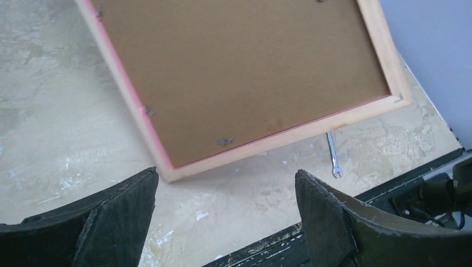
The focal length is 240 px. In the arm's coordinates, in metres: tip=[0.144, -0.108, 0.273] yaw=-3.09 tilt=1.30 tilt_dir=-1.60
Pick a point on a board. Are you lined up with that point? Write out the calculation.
Board: pixel (246, 74)
Going straight down, the gripper lands at: (189, 220)
Gap right in the picture: about 0.039 m
Gap up in the picture: about 0.149 m
Picture right, in the arm's axes = (cos(yaw), sin(yaw)) = (cos(-3.09), sin(-3.09)) = (-0.999, -0.052)
Picture up, in the arm's axes = (-sin(yaw), cos(yaw)) = (0.052, -0.999)
Move = gap right * picture right + gap up * picture up = 0.039 * (-0.999, -0.052) + 0.149 * (0.052, -0.999) = (-0.031, -0.151) m
New position = tip + move = (0.144, -0.108) + (-0.031, -0.151) = (0.113, -0.259) m
Distance to move = sqrt((-0.031)^2 + (-0.151)^2) = 0.154 m
Lined up (within 0.02 m)? 0.154 >= 0.02, so no
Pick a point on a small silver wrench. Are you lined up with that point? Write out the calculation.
Small silver wrench: pixel (337, 169)
Going straight down, the gripper lands at: (189, 220)
Gap right in the picture: about 0.285 m
Gap up in the picture: about 0.105 m
Picture right, in the arm's axes = (cos(yaw), sin(yaw)) = (cos(-3.09), sin(-3.09)) = (-0.999, -0.052)
Picture up, in the arm's axes = (-sin(yaw), cos(yaw)) = (0.052, -0.999)
Move = gap right * picture right + gap up * picture up = 0.285 * (-0.999, -0.052) + 0.105 * (0.052, -0.999) = (-0.279, -0.120) m
New position = tip + move = (0.144, -0.108) + (-0.279, -0.120) = (-0.135, -0.228) m
Distance to move = sqrt((-0.279)^2 + (-0.120)^2) = 0.304 m
Lined up (within 0.02 m)? 0.304 >= 0.02, so no
